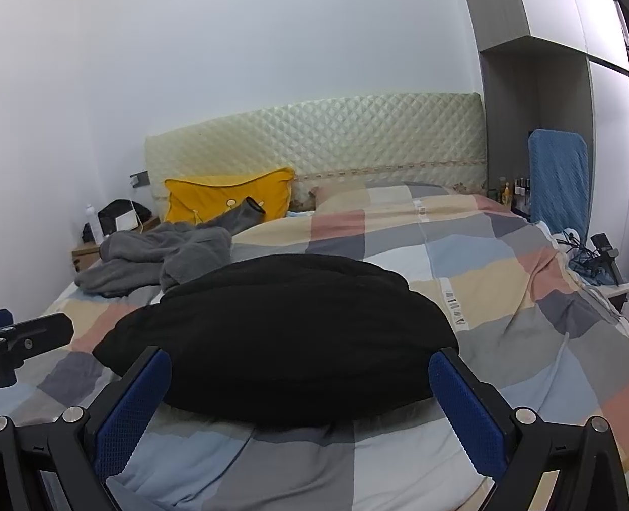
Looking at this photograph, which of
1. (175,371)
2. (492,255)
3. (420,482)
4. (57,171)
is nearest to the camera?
(420,482)

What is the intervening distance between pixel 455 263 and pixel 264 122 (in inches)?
42.83

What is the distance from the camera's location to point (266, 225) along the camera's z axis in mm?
1089

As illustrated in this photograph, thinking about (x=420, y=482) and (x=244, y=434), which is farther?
(x=244, y=434)

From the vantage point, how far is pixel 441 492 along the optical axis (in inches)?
10.32

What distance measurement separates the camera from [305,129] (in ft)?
4.547

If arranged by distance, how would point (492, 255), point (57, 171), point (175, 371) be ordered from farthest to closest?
1. point (57, 171)
2. point (492, 255)
3. point (175, 371)

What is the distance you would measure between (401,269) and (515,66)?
136.4 cm

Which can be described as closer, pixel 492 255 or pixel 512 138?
pixel 492 255

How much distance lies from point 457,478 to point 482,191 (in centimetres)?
147.3

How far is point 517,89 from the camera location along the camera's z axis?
1194mm

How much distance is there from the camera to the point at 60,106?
3.907 feet

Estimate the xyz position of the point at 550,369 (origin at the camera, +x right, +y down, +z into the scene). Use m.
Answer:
(0.406, 0.191, 0.385)

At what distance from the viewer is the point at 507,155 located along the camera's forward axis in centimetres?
134.8

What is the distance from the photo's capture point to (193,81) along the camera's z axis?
1.376m

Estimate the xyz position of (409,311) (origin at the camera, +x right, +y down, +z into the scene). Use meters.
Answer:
(0.138, 0.081, 0.429)

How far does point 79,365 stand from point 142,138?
4.714ft

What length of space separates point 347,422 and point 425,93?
4.653ft

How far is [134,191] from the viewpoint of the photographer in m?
1.654

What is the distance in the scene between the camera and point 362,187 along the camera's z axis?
1324mm

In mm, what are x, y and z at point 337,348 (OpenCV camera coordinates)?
(30, 116, 374)

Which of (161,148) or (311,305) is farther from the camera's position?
(161,148)

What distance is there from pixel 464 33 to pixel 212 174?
5.077ft
